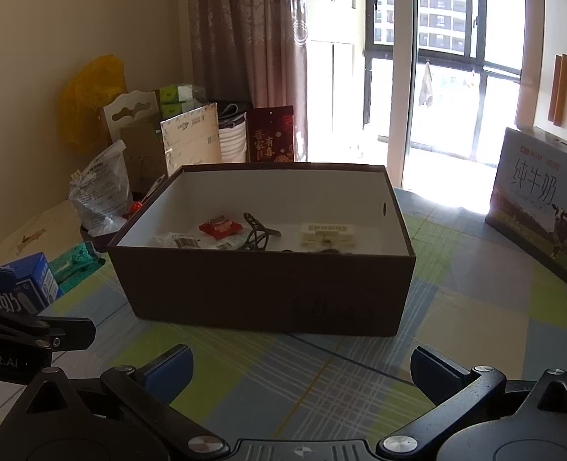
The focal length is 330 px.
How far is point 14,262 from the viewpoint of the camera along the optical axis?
498mm

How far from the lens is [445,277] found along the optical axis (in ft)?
1.376

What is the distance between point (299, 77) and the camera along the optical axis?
152.5cm

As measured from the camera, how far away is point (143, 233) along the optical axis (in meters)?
0.398

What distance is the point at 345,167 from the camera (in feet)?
1.605

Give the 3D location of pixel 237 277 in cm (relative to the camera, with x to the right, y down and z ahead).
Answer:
(-4.6, 4.7, 32.2)

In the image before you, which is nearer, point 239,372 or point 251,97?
point 239,372

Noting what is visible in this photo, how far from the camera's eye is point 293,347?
0.342 meters

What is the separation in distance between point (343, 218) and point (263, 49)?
1.306 m

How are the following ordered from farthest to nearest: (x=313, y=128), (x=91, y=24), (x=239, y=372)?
(x=313, y=128) > (x=91, y=24) > (x=239, y=372)

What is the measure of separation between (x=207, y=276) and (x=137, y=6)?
1866 millimetres

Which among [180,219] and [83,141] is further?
[83,141]

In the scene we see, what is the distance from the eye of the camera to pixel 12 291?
0.448m

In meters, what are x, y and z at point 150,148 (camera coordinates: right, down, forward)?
(-0.506, -0.320, 1.154)

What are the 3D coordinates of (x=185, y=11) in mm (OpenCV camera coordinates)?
(-591, -1335, 1598)

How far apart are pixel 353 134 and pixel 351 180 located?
1.759 meters

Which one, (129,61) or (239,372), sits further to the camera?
(129,61)

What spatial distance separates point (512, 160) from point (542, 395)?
1.741 ft

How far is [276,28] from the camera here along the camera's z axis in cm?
142.5

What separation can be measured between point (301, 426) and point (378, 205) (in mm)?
357

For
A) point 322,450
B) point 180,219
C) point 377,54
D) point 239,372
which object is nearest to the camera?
point 322,450

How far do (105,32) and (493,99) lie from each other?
2.594 meters

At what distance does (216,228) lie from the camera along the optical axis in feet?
1.673
